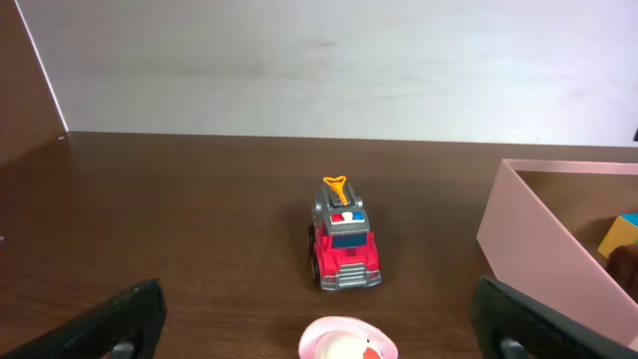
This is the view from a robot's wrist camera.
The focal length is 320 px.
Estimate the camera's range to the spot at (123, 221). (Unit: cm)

39.4 cm

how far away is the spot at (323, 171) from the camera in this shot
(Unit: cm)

51.1 cm

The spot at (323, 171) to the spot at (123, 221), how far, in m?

0.281 m

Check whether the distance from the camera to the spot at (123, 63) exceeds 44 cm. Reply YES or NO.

YES

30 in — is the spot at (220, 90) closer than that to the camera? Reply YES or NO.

YES

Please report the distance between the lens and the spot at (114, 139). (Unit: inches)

24.2 in

